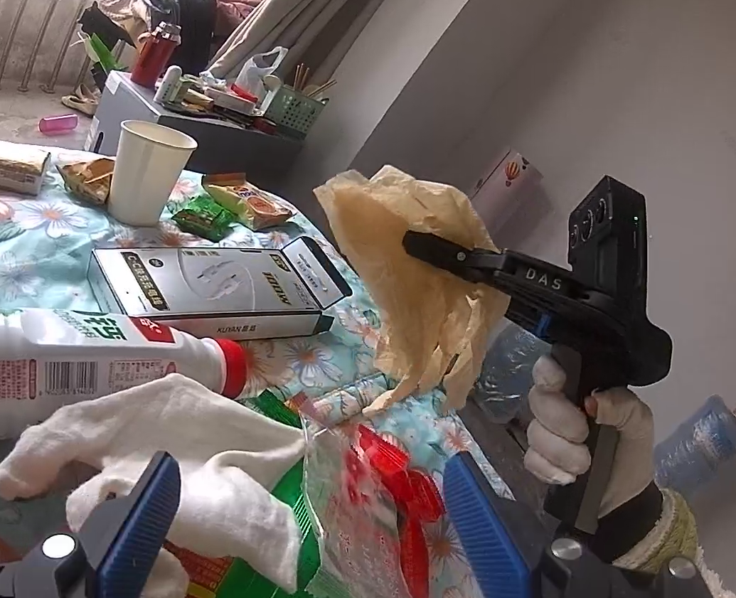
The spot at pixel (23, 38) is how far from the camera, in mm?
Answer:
1205 mm.
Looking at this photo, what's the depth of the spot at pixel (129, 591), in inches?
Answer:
2.6 in.
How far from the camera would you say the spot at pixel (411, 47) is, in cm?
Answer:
123.4 cm.
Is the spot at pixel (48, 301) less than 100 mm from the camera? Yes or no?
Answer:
No.
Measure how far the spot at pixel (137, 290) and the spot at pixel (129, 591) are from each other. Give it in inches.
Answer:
8.6 in.
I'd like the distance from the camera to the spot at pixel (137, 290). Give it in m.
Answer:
0.251 m.
